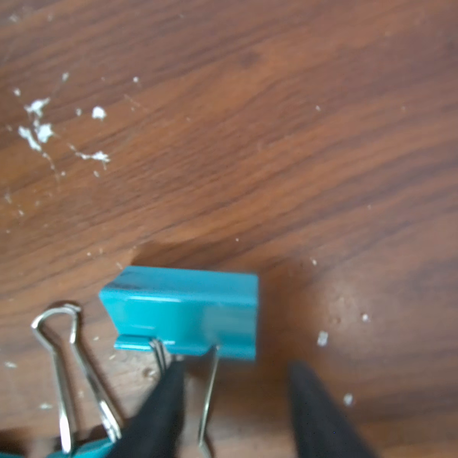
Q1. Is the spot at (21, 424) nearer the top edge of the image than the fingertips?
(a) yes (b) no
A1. (b)

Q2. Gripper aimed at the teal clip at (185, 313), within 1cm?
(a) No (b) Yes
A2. (a)

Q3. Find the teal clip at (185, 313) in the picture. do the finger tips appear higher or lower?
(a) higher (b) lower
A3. (b)

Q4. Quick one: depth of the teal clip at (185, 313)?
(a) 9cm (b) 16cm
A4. (a)

